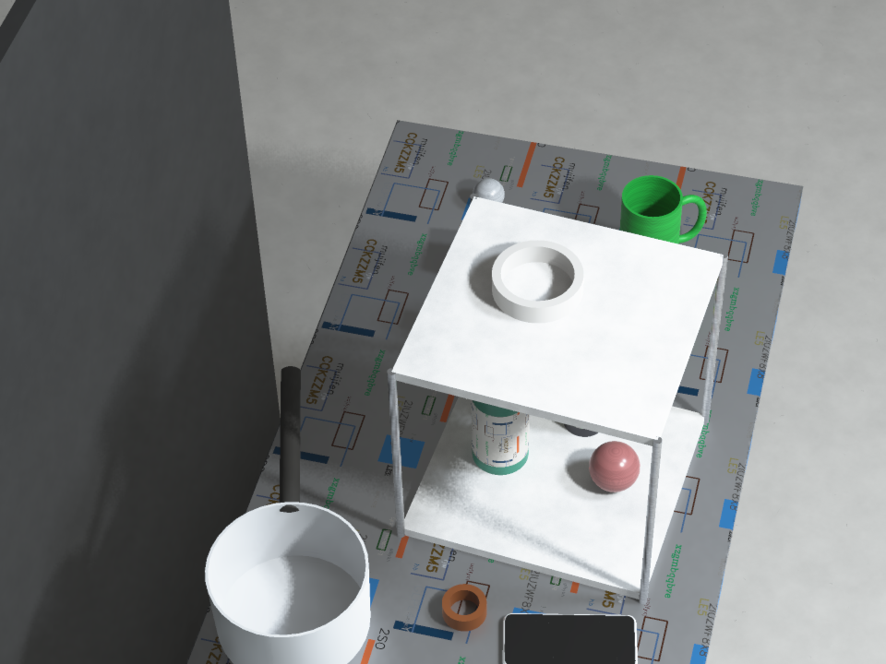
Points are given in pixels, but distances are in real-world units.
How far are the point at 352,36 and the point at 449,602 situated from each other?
6.437ft

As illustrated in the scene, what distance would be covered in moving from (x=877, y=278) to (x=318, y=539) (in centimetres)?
159.7

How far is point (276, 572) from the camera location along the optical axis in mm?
2337

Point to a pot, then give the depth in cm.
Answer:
(290, 570), 233.9 cm

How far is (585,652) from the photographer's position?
88.89 inches

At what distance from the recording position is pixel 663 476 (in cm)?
240.2

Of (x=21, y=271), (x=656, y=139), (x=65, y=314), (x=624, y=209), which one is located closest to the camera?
(x=21, y=271)

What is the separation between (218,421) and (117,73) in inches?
30.40

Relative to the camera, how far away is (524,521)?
236.5 cm

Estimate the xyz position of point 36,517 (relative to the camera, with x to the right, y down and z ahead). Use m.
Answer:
(-0.451, 0.206, 2.385)

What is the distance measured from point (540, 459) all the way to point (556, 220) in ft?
0.958

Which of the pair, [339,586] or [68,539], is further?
[68,539]

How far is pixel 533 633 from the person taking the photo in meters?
2.275

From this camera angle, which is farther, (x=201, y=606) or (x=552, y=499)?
(x=201, y=606)

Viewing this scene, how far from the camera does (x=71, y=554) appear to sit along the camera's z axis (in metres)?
2.522

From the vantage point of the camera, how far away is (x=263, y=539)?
2319mm

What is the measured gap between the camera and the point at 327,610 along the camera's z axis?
2.303 metres

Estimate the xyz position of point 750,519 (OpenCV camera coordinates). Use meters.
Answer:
(0.473, 0.289, 3.306)
